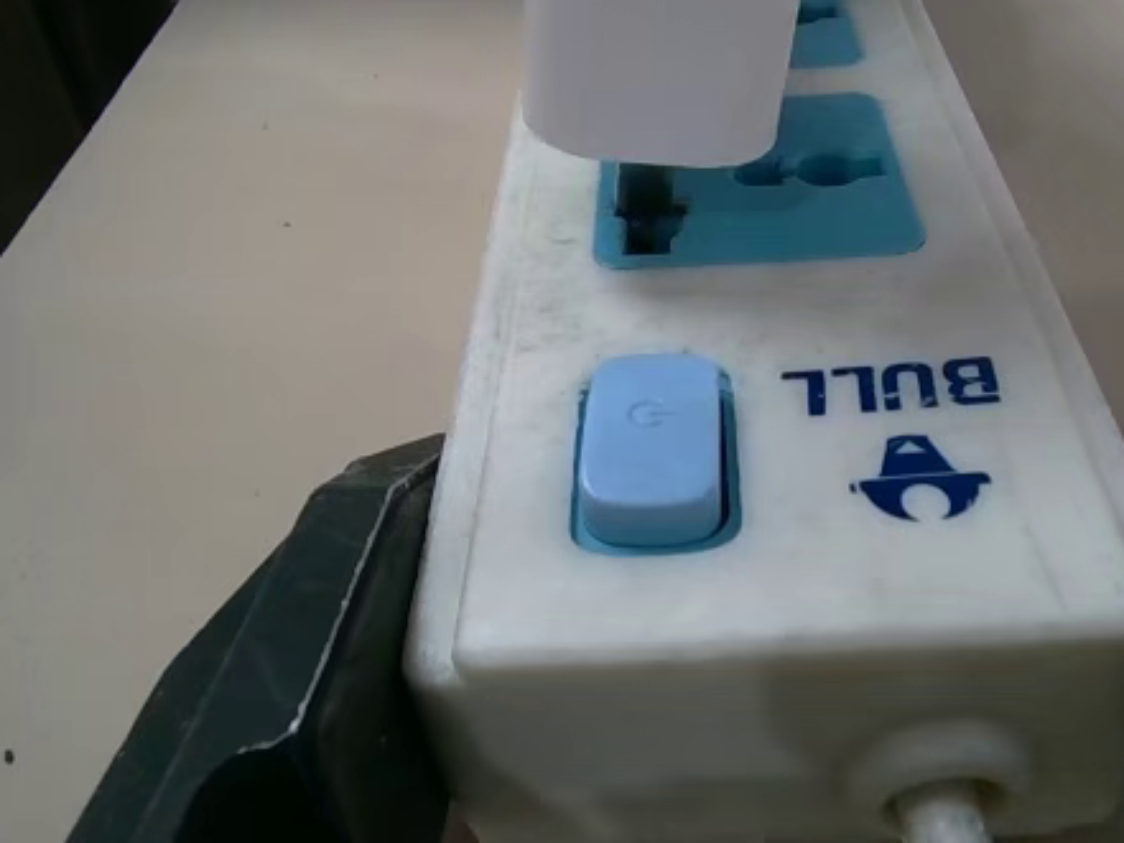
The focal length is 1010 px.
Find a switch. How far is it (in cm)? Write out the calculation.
Location: (648, 444)
Edges: (579, 450), (722, 450)
Apparent size = 722 - 579 = 143 px
True size ≈ 1.0 cm
Depth = focal length * true size / apparent size = 1010 * 1.0 / 143 = 7.1 cm
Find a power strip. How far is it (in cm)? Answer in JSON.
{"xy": [944, 592], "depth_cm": 6.7}
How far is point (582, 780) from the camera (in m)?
0.073
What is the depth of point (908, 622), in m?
0.065
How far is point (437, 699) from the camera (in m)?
0.066
